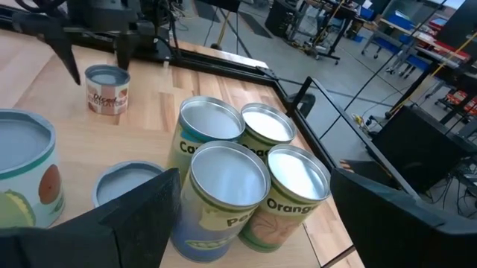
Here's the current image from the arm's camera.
If the short green-dotted can located at 299,172 is to end up where the taller can located at 211,122 is now, must it go right or left in the camera view?
left

Which has less clearance from the photo's bottom edge, the short green-dotted can located at 299,172 or the taller can located at 211,122?
the short green-dotted can

Suppose the taller can located at 211,122 got nudged directly away from the short green-dotted can located at 299,172. Would it move to the left or right in the image?
left

